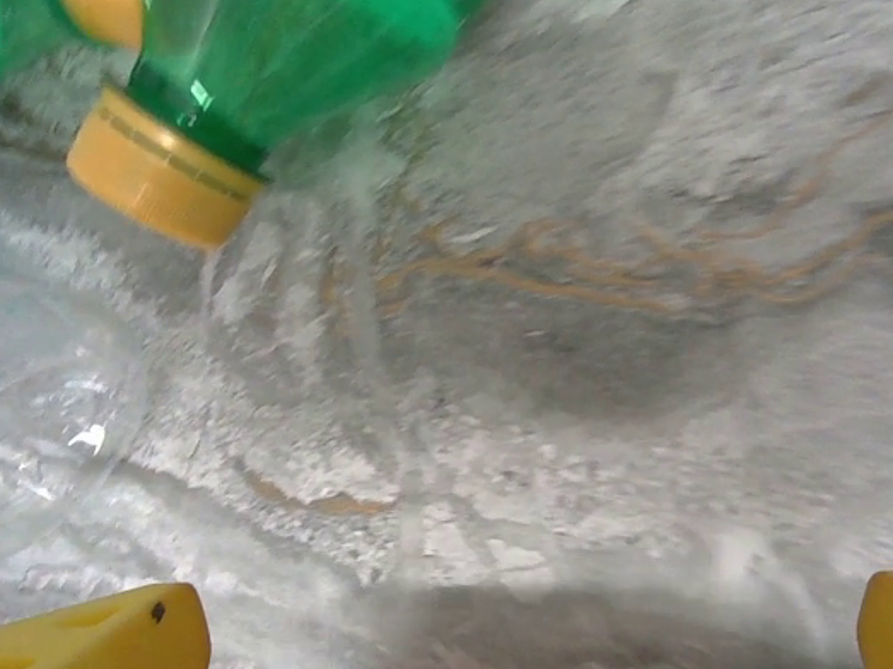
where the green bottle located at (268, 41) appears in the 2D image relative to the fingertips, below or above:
above
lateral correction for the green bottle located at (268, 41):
left
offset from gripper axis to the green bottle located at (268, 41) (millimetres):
left: 43 / up: 73
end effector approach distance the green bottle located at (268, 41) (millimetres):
50
